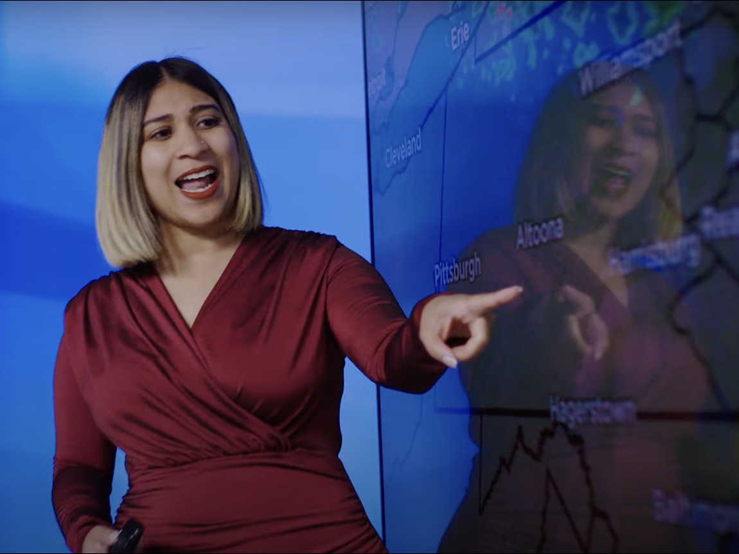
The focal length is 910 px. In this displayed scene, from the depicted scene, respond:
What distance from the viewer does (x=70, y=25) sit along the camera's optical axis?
2.02 metres

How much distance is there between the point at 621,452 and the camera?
1299 mm

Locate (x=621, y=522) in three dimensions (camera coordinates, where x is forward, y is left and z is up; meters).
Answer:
(1.31, -0.36, -0.35)

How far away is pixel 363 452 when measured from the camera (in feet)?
7.32

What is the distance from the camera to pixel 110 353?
55.5 inches

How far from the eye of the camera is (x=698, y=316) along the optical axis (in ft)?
3.75

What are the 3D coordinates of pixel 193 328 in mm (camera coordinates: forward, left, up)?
(1405, 272, -79)

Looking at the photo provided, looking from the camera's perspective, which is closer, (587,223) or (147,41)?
(587,223)

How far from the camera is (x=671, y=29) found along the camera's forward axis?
119 cm

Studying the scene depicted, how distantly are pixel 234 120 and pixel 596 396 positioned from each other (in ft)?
2.41

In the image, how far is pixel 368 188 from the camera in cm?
225

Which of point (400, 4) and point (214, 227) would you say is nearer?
point (214, 227)

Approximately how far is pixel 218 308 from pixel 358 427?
88 cm

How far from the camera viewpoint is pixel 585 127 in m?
1.38

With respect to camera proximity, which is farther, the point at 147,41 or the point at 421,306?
the point at 147,41

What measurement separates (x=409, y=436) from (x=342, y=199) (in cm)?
59

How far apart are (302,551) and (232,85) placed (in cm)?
115

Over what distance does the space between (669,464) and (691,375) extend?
0.13m

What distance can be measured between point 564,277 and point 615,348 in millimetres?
176

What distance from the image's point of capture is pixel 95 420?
1429 mm

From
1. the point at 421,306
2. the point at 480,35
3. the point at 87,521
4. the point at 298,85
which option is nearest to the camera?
the point at 421,306

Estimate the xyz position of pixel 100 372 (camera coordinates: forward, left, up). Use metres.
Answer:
(1.40, 0.41, -0.15)

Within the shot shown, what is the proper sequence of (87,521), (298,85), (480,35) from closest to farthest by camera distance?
(87,521) < (480,35) < (298,85)
